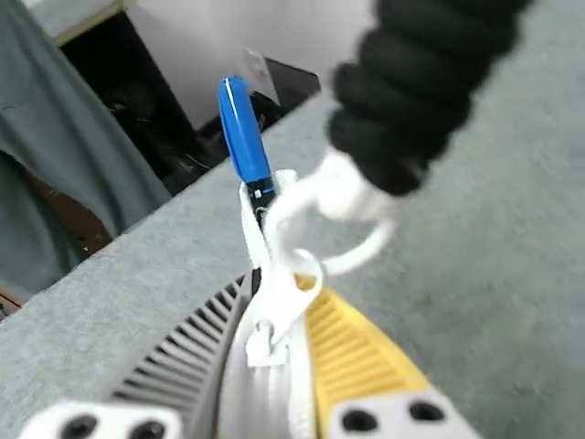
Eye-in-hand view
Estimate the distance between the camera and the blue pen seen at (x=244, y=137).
14.2 cm

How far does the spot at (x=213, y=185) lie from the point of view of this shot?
51.3 cm

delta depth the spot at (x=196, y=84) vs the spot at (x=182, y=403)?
166.6 cm

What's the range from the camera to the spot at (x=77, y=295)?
45.8 cm

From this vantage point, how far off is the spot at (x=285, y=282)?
12.2 cm

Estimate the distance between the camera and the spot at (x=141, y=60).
150.5 cm

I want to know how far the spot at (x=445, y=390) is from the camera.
29.2 cm

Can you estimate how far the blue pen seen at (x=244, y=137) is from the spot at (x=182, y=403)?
8.7 cm

